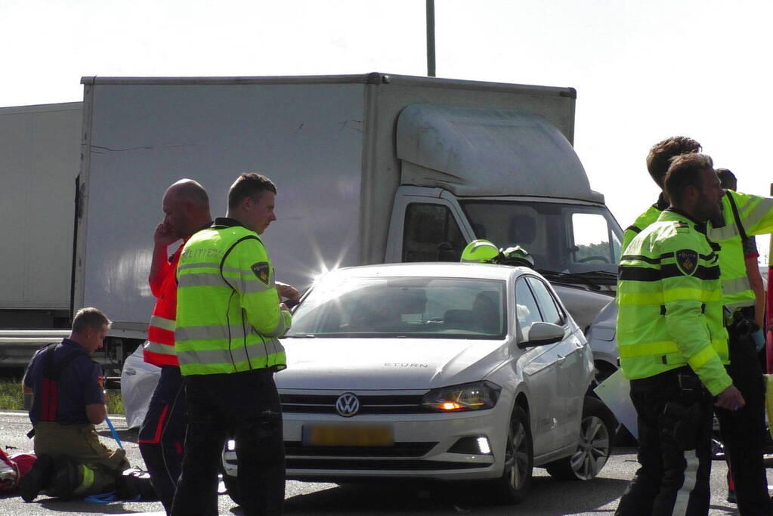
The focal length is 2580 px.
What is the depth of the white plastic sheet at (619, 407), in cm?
1118.4
